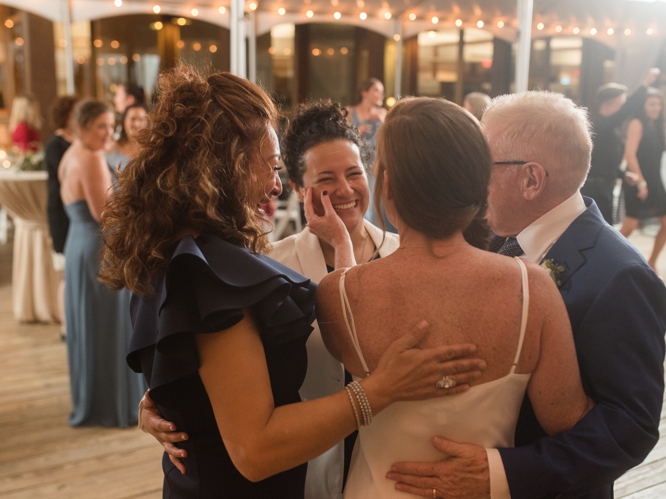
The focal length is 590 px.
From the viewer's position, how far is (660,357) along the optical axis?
3.70ft

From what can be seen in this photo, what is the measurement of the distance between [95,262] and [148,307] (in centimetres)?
243

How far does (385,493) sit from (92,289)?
2717 mm

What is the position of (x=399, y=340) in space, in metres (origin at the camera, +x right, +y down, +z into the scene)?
(0.11, 0.16, 1.01)

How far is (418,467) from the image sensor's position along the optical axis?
3.55 ft

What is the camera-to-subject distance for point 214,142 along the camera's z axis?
42.3 inches

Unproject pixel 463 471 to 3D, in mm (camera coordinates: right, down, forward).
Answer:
(238, 404, 1061)

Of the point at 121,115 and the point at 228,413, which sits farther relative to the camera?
the point at 121,115

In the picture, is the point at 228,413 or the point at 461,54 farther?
the point at 461,54

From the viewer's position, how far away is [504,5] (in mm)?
6636

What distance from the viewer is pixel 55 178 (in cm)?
409

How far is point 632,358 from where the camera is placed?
110 centimetres

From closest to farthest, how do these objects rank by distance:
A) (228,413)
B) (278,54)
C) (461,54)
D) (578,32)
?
(228,413) → (578,32) → (461,54) → (278,54)

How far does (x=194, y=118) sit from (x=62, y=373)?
3.66 meters

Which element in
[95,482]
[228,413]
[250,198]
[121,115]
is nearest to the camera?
[228,413]

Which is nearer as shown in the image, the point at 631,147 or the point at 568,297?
the point at 568,297

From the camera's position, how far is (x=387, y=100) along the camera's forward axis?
911 centimetres

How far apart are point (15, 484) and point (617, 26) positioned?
25.8 feet

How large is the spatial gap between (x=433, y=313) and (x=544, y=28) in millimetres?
6314

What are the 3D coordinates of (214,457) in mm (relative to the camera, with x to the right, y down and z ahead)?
(-236, 416, 1175)

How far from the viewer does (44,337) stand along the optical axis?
4.82 metres

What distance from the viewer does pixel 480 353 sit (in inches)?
39.8

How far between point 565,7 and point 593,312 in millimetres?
6476
